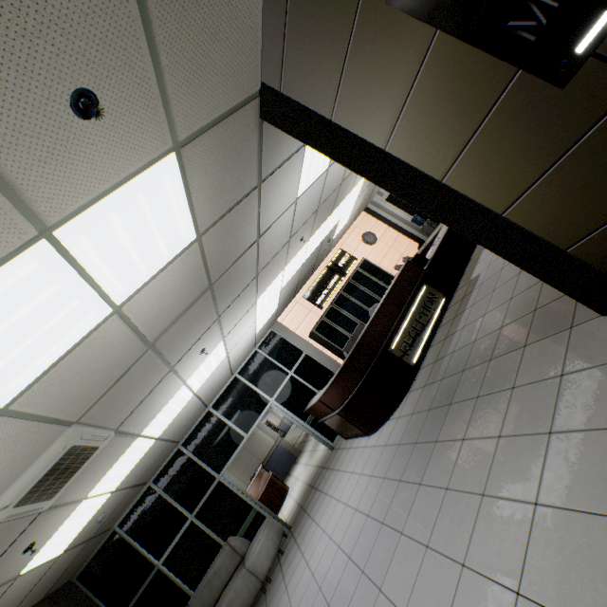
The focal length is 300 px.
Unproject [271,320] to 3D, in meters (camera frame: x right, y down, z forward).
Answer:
(-0.90, 0.47, 8.58)

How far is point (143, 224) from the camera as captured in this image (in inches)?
90.3

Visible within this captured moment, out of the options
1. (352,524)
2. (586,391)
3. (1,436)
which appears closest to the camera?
(586,391)

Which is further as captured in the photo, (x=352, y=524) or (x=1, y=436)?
(x=352, y=524)

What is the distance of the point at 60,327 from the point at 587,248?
147 inches

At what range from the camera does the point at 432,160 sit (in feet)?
7.32

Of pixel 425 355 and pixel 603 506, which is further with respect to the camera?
pixel 425 355

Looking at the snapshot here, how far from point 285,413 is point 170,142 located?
7306mm

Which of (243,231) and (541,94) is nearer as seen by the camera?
(541,94)

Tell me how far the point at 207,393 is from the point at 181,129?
602cm

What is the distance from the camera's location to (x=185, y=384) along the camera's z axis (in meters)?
5.32

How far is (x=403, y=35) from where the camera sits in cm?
180

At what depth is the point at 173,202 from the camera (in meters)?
2.43

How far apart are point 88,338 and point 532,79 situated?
3.45 metres

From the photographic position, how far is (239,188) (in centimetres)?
316

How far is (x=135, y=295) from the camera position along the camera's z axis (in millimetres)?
2697

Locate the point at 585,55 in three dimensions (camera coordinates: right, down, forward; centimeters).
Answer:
(134, -118, 144)

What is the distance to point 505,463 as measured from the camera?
2361 millimetres

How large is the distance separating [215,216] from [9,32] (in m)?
1.96

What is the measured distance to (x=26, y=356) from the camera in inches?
80.8

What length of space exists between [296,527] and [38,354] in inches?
259

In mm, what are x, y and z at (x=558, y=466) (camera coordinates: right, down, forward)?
(1633, 1043, 1946)

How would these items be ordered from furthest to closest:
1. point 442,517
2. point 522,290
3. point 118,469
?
point 118,469 → point 522,290 → point 442,517
